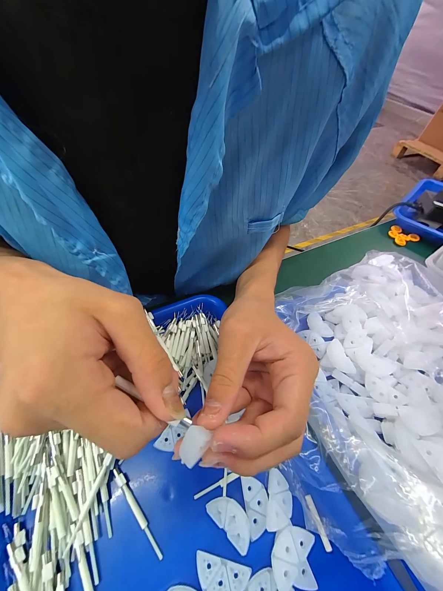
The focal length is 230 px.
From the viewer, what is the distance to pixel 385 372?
241 millimetres

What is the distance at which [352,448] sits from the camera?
7.05 inches

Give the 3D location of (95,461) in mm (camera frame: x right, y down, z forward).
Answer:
(-106, 139, 192)

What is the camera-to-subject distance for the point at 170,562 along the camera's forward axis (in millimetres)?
166

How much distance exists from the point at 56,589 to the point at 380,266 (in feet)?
1.48

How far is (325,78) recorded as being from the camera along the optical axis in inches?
6.13

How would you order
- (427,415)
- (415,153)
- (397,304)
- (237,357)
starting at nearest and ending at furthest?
(237,357)
(427,415)
(397,304)
(415,153)

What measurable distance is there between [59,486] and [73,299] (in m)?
0.16

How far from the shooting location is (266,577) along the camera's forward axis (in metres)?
0.16

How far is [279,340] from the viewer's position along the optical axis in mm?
159

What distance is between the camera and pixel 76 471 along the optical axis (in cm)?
18.7

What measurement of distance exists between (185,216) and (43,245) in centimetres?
11.6

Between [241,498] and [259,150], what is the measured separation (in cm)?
28.4

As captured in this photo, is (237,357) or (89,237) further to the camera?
(89,237)

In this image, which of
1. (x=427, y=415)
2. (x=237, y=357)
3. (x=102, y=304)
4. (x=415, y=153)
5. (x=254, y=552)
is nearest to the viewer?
(x=102, y=304)

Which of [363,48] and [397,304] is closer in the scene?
[363,48]

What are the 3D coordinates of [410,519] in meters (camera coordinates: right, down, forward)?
(0.120, 0.143, 0.145)

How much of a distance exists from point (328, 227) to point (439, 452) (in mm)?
1569

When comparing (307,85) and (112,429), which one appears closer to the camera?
(112,429)

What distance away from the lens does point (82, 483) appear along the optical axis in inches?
7.25

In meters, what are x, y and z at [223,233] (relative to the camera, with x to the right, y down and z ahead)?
(0.002, -0.061, 0.222)

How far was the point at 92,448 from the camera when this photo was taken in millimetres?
196

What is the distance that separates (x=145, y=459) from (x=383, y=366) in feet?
0.84
